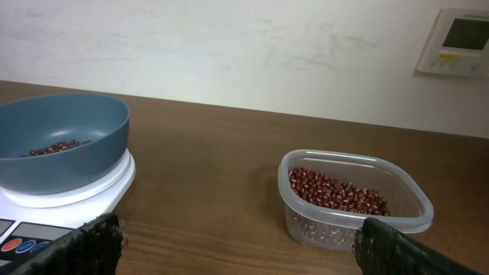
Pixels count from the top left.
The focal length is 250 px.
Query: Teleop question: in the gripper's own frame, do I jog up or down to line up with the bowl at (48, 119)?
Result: down
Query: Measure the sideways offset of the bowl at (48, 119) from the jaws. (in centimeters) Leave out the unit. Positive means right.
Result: -27.9
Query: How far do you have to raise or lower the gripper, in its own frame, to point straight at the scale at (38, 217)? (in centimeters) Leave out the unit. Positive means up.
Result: -11.9
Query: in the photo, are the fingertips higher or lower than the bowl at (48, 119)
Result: lower
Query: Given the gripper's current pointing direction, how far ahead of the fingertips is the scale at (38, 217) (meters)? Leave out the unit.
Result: 0.133
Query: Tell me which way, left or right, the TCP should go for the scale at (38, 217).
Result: left
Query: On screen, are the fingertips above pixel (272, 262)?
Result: yes
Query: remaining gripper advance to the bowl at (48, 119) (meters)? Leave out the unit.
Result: 0.256
